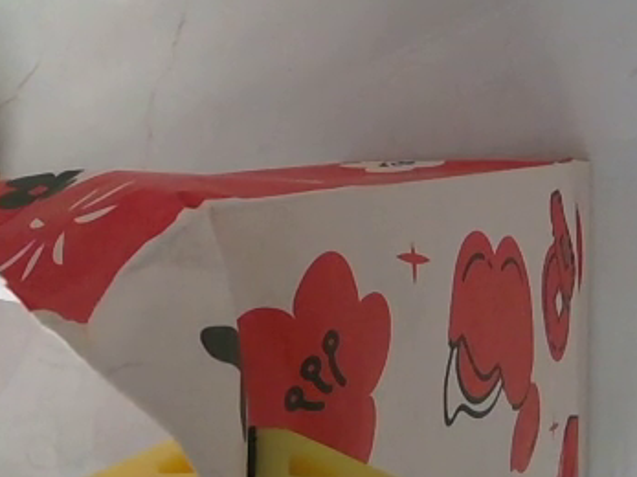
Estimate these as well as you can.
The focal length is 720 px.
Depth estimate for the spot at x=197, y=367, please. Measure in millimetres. 78 millimetres
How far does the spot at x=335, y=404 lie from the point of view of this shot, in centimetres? 11.8 centimetres
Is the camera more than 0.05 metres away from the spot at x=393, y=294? yes
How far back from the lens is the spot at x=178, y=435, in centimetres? 7.1 centimetres
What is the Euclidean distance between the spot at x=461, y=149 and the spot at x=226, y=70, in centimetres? 13.0 centimetres
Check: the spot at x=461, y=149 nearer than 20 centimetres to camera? no
